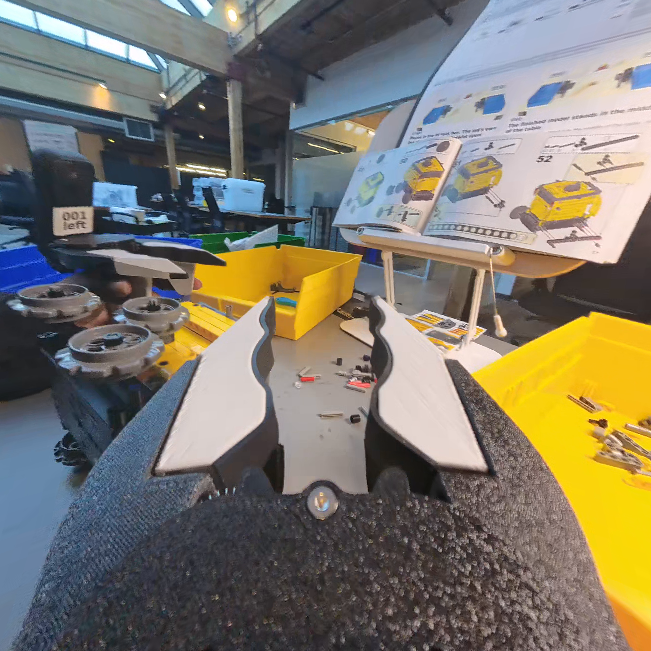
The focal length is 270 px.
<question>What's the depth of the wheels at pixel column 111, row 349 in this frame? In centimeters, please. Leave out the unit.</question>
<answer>12.4</answer>
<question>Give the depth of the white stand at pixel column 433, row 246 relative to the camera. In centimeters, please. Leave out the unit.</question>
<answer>33.9</answer>
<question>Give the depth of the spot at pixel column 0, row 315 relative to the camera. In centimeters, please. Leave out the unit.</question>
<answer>27.7</answer>
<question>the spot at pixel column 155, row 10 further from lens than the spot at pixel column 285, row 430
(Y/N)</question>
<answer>Y</answer>
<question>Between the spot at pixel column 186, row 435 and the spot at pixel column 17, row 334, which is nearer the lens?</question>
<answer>spot at pixel column 186, row 435</answer>
